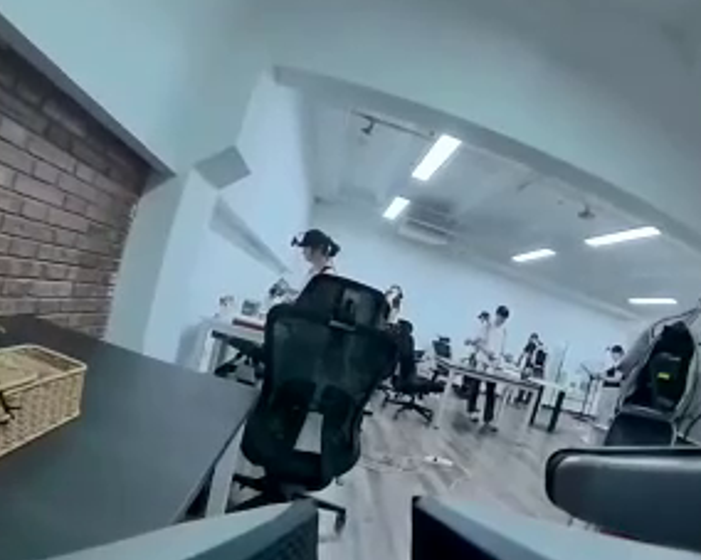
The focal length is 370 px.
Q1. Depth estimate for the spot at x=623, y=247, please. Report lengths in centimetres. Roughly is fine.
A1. It's 372 centimetres away.

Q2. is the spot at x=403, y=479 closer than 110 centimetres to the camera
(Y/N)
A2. N

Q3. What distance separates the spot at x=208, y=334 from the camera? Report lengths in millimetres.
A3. 2479 millimetres or so.

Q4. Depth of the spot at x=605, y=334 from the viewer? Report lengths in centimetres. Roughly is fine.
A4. The camera is 437 centimetres from the spot at x=605, y=334.

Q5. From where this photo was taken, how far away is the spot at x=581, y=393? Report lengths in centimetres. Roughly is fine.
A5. The camera is 417 centimetres from the spot at x=581, y=393.

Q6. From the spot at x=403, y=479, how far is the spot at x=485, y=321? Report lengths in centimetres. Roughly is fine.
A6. Roughly 235 centimetres in a straight line.

